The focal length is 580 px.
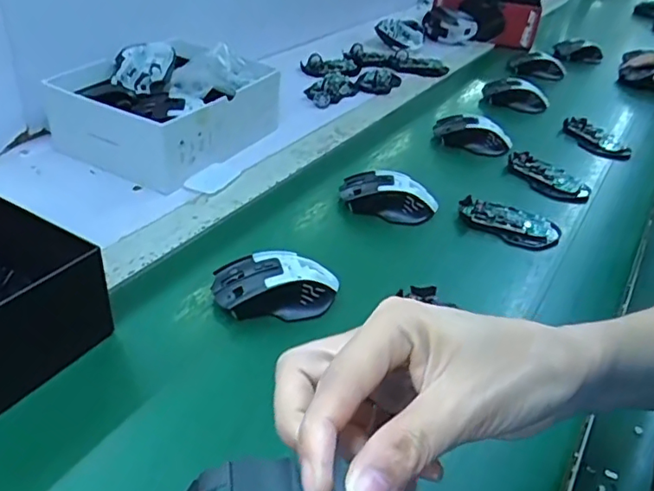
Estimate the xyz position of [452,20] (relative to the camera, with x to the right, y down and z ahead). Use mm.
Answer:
(282, -505, 1291)

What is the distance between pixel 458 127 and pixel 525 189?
0.14 m

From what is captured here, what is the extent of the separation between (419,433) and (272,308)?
32.7 cm

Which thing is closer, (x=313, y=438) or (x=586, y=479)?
(x=313, y=438)

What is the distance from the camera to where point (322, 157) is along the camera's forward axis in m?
0.79

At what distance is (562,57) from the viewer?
1.20 m

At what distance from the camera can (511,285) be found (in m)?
0.59

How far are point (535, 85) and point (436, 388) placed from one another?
932 millimetres

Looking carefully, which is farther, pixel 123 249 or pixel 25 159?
pixel 25 159

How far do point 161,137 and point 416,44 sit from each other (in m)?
0.77

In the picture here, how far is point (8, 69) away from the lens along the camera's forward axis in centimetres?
68.1

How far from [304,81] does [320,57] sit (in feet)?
0.25

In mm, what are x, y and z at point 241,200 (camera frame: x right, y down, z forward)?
(-100, -52, 672)

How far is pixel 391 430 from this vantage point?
192 millimetres

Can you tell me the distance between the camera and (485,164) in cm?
79.7

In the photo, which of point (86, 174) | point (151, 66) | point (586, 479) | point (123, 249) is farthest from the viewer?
point (151, 66)

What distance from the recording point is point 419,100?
1010mm

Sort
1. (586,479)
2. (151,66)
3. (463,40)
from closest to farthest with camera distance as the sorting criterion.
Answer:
(586,479) < (151,66) < (463,40)

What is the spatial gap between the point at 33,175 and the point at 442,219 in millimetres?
486

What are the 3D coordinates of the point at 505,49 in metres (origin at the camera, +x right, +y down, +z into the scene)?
(0.370, -0.406, 1.192)

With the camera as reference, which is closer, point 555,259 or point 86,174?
point 555,259

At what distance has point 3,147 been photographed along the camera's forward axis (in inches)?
27.88

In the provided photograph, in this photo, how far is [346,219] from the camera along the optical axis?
660 mm
